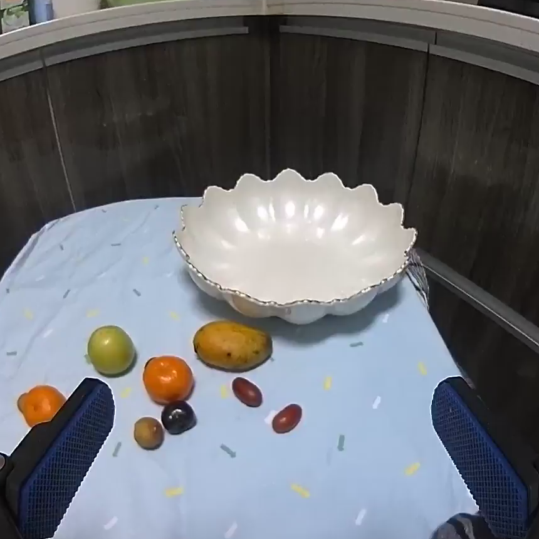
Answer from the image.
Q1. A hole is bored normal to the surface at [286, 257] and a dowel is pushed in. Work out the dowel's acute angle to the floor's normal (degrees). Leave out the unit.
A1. 0

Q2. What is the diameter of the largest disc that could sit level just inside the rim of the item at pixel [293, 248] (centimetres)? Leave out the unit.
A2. 27

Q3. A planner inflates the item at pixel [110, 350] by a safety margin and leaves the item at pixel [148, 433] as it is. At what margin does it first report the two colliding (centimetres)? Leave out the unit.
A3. 7

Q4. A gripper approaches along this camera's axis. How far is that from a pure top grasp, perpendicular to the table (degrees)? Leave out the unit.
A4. 52

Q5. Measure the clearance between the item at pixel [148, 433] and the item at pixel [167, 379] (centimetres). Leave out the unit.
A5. 3

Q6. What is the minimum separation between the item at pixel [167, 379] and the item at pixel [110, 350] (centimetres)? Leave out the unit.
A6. 3

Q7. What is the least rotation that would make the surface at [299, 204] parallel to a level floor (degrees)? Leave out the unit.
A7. 48

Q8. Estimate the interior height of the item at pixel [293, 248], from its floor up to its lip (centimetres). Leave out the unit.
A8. 6

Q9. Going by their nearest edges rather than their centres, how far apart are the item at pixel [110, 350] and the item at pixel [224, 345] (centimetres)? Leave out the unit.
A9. 6

